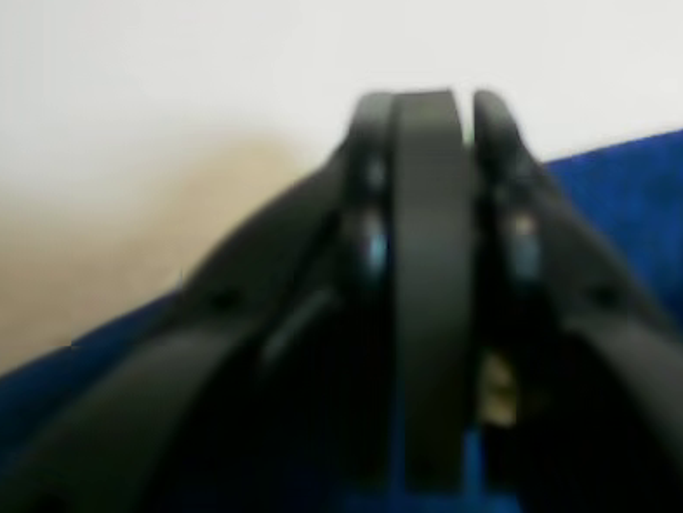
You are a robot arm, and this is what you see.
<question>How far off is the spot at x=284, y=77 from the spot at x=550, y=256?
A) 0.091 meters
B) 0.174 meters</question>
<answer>A)</answer>
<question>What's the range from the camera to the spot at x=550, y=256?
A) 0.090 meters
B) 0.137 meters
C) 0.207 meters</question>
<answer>A)</answer>
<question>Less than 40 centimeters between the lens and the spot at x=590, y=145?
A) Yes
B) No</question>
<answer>A)</answer>
